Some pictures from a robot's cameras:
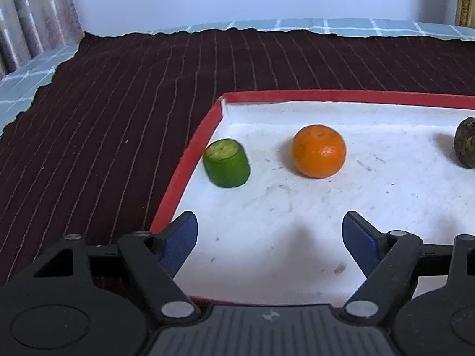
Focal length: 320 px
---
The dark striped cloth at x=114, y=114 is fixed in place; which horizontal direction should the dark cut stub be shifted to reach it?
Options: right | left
left
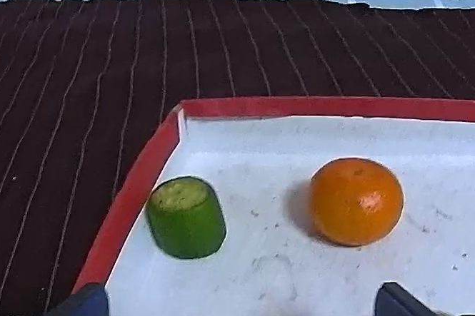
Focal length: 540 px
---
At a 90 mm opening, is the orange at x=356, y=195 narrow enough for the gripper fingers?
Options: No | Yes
Yes
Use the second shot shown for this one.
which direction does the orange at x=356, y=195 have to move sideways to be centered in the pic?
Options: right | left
left
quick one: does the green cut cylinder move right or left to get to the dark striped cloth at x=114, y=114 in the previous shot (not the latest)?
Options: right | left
left
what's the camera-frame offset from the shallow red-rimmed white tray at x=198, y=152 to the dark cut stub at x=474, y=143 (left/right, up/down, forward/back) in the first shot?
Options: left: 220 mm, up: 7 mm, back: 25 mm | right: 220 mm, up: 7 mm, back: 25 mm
right: 220 mm, up: 7 mm, back: 25 mm
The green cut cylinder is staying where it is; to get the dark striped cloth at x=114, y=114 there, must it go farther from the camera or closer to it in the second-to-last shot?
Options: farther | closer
closer
